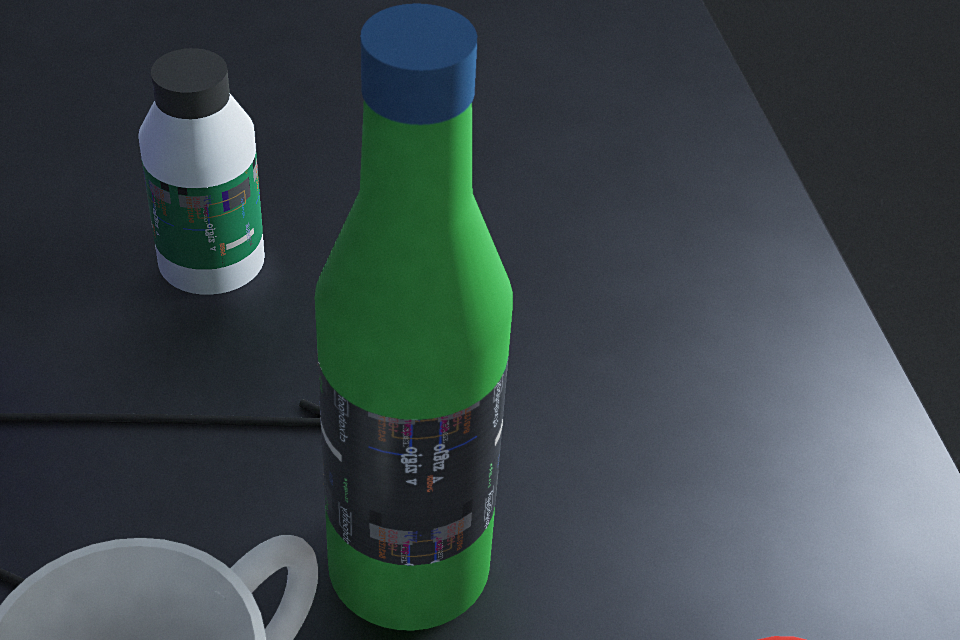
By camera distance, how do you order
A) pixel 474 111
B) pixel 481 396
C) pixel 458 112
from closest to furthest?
1. pixel 458 112
2. pixel 481 396
3. pixel 474 111

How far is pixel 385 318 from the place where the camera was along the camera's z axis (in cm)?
40.7

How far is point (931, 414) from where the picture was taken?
181.3cm

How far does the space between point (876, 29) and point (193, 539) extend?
2.12m

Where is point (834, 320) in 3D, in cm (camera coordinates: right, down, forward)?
(15.7, 0.0, 63.2)

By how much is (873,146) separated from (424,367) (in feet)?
6.26

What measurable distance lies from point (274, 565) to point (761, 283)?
294mm

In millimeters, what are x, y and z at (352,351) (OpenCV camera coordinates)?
(-37, 9, 416)

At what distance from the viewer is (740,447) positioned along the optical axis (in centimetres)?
57.8

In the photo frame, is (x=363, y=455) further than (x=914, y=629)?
No

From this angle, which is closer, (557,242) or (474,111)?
(557,242)

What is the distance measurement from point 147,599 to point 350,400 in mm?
93

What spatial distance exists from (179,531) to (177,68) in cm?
18.3

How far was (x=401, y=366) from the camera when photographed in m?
0.41

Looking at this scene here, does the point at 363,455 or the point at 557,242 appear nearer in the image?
the point at 363,455

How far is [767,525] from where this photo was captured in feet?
1.81

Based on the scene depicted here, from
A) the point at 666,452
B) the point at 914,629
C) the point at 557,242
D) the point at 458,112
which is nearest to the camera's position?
the point at 458,112

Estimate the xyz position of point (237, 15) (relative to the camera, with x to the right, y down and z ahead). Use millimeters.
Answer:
(-132, -165, 778)

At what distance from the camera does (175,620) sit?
0.46 metres

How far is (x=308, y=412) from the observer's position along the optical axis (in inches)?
22.86

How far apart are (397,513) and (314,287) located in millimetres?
192

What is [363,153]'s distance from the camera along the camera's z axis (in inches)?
15.34

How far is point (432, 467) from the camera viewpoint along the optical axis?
0.45 metres
